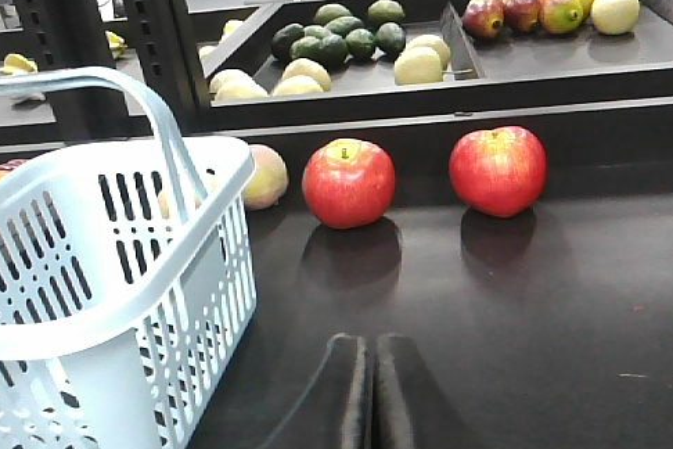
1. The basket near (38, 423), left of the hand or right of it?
Left.
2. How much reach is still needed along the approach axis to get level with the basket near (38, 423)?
About 22.6 cm.
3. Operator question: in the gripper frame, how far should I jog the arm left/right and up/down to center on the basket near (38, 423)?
18.5 cm to the left / 18.0 cm down.
